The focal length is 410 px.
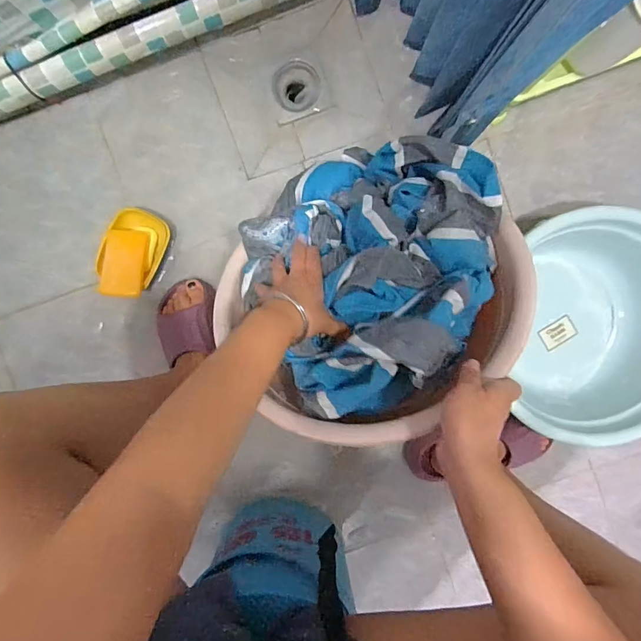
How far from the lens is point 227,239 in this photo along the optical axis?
713mm

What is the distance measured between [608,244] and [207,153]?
0.681 m

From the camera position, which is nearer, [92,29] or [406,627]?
[406,627]

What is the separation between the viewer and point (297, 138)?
698 mm

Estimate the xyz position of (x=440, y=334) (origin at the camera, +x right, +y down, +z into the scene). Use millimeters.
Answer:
(119, 14, 412)

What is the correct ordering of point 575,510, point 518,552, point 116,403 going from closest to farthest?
1. point 518,552
2. point 116,403
3. point 575,510

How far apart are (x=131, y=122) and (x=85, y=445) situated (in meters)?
0.558

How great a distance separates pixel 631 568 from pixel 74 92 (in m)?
0.931

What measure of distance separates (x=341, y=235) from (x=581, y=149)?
45.0 centimetres

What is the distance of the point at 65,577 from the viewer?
0.700 ft

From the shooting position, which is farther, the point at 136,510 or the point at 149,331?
the point at 149,331

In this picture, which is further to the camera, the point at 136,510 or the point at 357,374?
the point at 357,374

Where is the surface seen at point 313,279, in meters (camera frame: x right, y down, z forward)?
(-0.009, -0.048, 0.482)

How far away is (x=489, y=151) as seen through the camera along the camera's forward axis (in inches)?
27.27

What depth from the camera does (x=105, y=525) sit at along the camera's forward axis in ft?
0.764

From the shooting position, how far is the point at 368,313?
47.5cm

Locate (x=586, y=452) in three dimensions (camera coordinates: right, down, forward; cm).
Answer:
(46.9, 23.2, 73.8)

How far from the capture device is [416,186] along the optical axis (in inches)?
20.81

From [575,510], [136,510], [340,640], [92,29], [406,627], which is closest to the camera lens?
[136,510]

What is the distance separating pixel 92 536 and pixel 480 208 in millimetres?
498

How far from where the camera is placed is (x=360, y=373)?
1.495 feet

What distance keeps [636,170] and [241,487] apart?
0.850 metres

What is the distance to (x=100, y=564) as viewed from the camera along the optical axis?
0.723 feet
